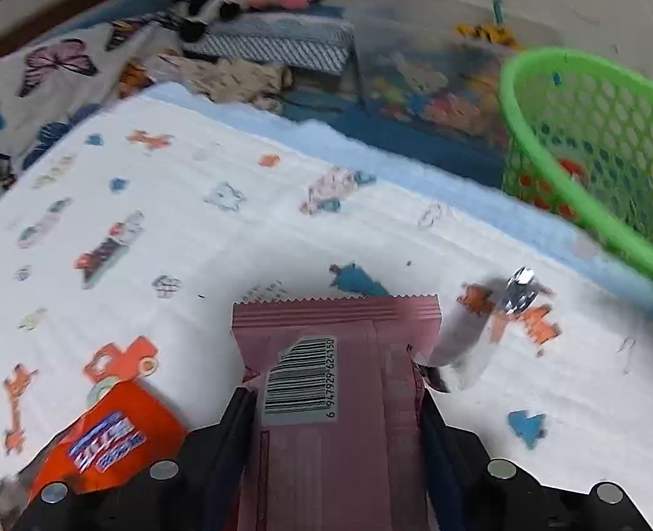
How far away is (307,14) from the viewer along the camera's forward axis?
2.772 feet

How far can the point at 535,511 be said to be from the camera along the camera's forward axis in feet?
0.186

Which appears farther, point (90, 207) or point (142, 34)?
point (142, 34)

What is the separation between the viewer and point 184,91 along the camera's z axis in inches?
13.02

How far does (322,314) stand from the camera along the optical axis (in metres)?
0.132

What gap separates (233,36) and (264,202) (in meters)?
0.944

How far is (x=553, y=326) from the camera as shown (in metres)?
0.156

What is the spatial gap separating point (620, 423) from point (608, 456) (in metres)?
0.018

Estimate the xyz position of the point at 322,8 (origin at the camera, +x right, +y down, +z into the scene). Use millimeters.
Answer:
(-11, -702, 880)

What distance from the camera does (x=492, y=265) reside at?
0.587 feet

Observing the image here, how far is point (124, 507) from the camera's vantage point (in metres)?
0.058

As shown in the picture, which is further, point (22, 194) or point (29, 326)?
point (22, 194)

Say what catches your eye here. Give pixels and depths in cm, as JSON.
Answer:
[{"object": "printed quilt", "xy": [180, 224], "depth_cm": 21.0}, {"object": "orange wrapper", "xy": [111, 438], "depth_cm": 11.4}, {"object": "pink snack packet", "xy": [330, 475], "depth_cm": 8.6}]

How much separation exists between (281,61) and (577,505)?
39.48 inches

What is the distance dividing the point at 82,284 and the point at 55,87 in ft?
2.719

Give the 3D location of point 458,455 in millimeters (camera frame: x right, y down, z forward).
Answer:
(31, 44, 79)

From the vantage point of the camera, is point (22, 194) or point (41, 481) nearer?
point (41, 481)

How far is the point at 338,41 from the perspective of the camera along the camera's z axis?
0.775 m
